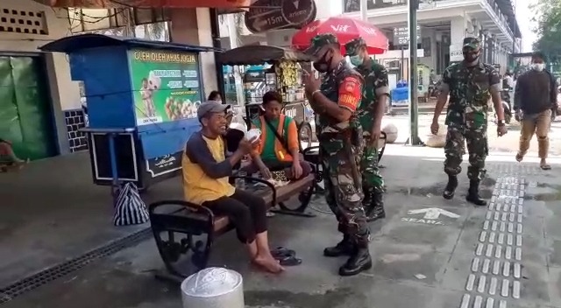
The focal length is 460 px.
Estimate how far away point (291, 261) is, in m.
3.555
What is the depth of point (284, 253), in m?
3.670
